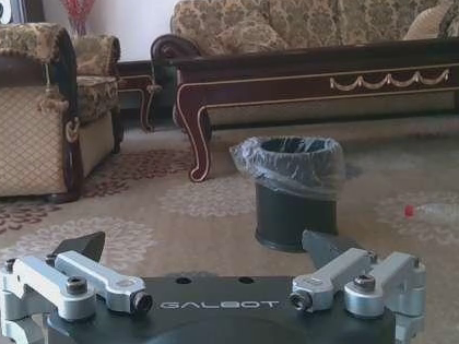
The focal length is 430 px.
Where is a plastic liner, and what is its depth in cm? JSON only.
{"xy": [304, 167], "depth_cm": 106.7}
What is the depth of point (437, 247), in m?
1.08
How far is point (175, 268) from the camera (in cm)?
108.1
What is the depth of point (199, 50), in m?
2.77
